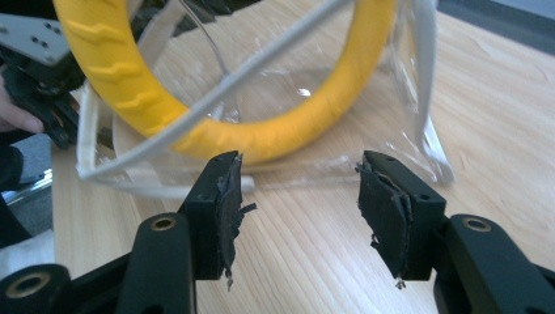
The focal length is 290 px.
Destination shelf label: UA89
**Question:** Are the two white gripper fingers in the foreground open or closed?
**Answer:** They are open, but black rather than white.

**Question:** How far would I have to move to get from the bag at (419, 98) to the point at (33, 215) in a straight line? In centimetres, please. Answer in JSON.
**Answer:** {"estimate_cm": 155.9}

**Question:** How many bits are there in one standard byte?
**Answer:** Eight bits

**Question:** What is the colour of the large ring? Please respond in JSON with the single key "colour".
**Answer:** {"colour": "yellow"}

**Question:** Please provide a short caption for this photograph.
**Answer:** Gripper facing a ring and clear plastic on a table

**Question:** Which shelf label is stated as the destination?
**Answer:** UA89

